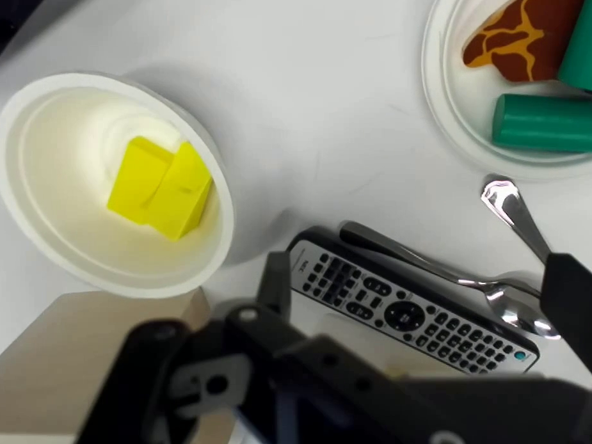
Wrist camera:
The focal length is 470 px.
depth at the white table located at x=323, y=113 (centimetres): 29.9
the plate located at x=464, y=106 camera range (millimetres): 277
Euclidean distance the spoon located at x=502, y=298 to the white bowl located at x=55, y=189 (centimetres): 32.0
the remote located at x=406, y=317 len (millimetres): 201
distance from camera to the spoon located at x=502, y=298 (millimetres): 341
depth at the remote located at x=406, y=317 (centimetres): 33.7
